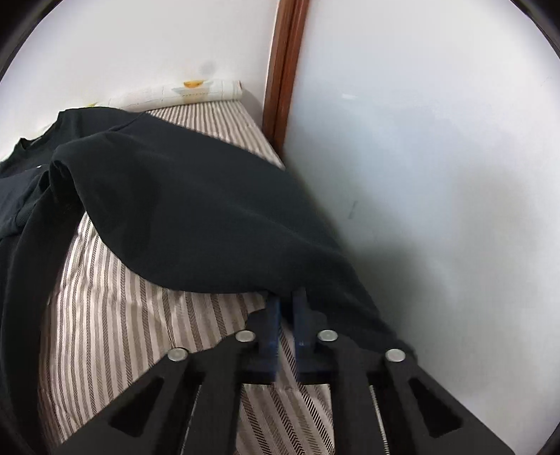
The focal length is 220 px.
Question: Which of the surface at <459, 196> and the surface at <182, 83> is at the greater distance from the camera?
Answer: the surface at <182, 83>

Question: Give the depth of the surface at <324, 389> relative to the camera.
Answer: ~10 centimeters

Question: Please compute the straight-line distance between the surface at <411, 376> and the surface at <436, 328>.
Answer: ~20 centimeters

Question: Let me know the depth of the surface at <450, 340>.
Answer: ~16 centimeters

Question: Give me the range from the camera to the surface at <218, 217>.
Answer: ~15 centimeters

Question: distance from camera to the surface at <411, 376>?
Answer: ~5 centimeters

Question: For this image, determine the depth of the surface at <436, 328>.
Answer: ~18 centimeters

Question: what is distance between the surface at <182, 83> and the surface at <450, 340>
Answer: ~60 centimeters

